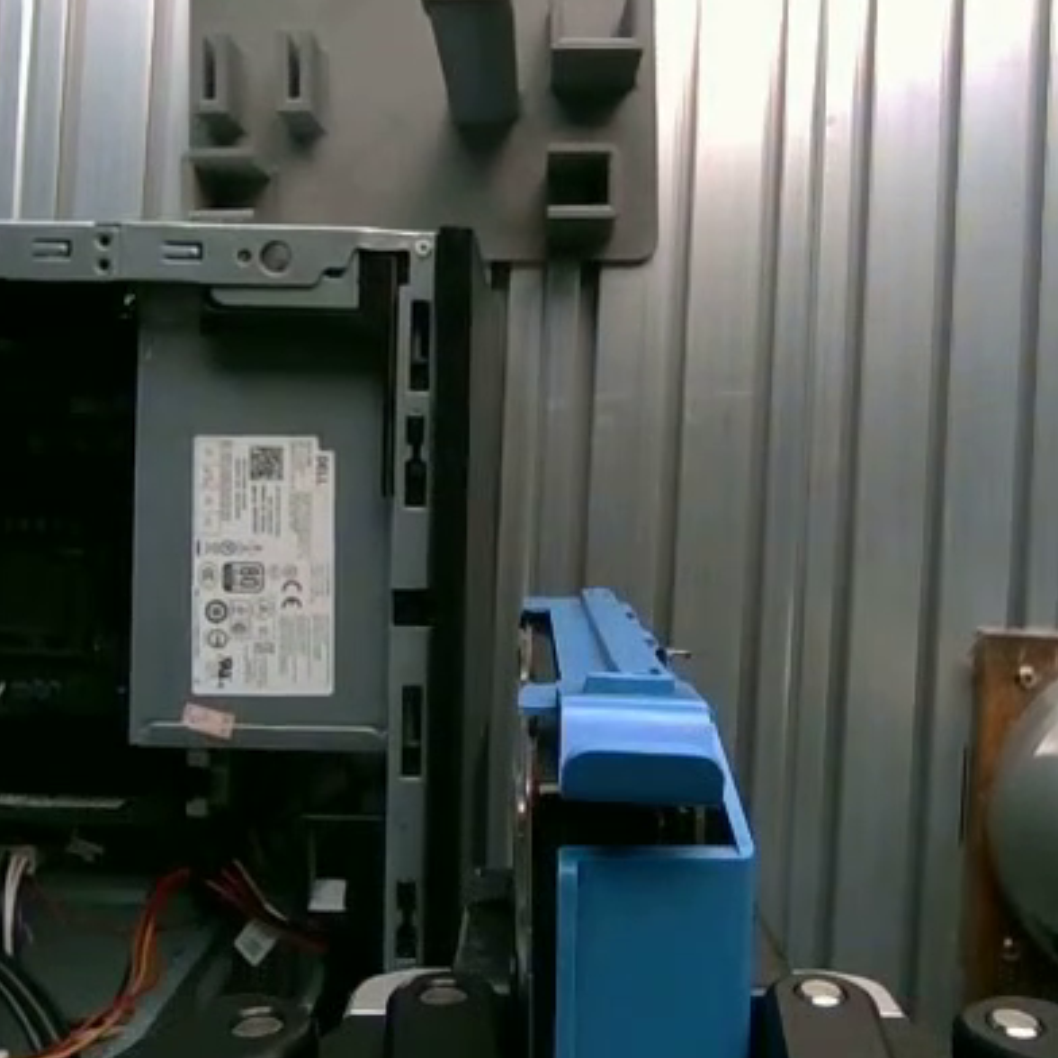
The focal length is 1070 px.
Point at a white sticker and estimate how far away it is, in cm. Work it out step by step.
Location: (260, 489)
Opposite edges: (263, 438), (263, 694)
Apparent span = 694 - 438 = 256 px
Actual span ≈ 7.7 cm
Distance from the camera = focal length · actual span / apparent span = 1070 · 7.7 / 256 = 32.2 cm
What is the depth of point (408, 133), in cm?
47.2
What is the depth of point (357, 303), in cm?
30.7
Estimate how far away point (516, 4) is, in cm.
47.2
